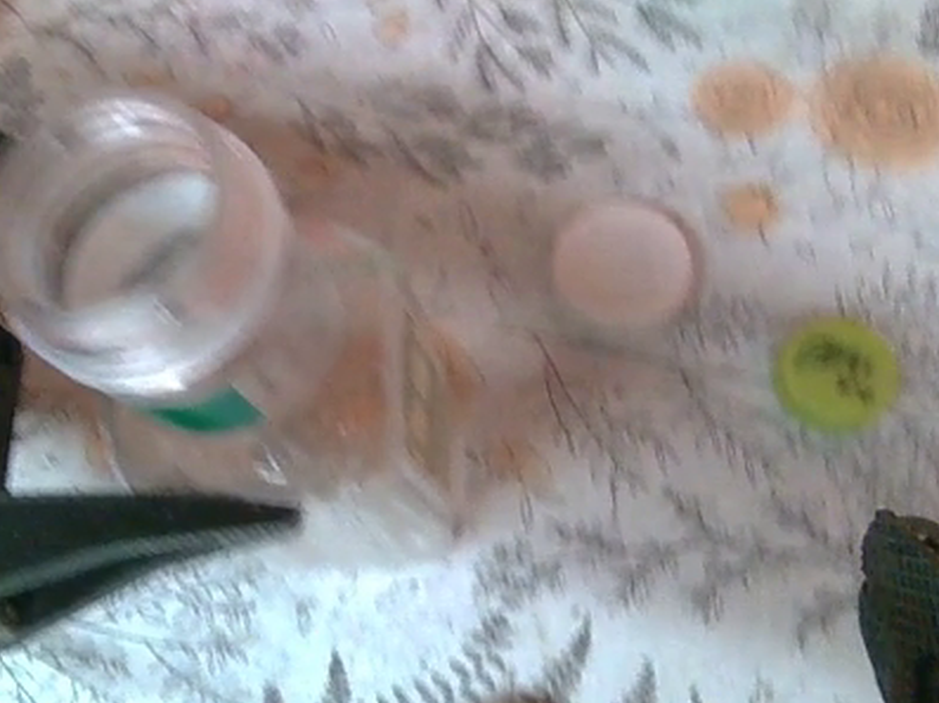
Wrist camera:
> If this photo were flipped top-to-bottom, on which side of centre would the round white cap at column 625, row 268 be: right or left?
right
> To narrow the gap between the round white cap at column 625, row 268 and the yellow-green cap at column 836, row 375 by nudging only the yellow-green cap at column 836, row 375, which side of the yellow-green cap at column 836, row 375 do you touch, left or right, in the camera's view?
right
